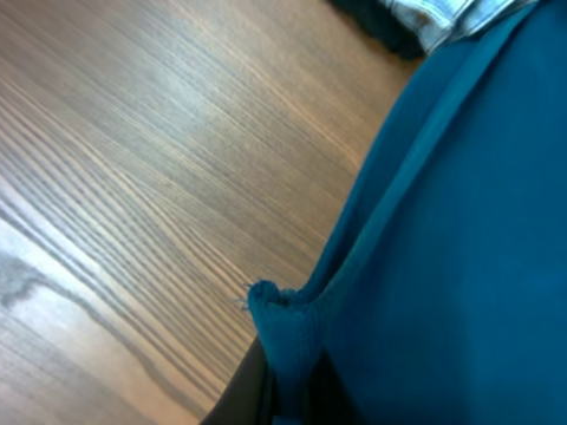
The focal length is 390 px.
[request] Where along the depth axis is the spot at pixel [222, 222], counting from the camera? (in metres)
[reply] 0.315 metres.
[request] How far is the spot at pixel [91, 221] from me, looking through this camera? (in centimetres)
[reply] 31.3 centimetres.
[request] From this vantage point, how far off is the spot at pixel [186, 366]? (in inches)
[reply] 12.8 inches.
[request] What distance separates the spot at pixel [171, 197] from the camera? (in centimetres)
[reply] 31.3 centimetres.
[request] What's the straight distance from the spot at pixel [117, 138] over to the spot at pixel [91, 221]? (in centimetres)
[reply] 7.0 centimetres.
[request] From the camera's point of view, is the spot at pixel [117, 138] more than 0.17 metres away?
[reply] Yes.
